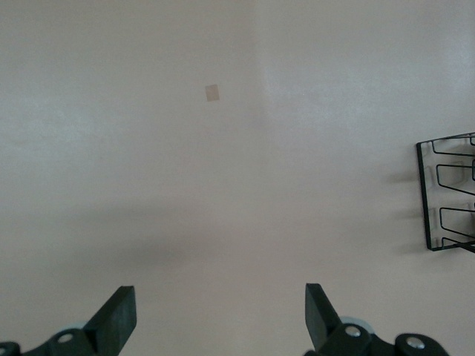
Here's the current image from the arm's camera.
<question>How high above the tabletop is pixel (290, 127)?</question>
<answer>0.0 inches</answer>
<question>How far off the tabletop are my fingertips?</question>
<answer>16.3 inches</answer>
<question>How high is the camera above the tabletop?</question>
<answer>22.4 inches</answer>
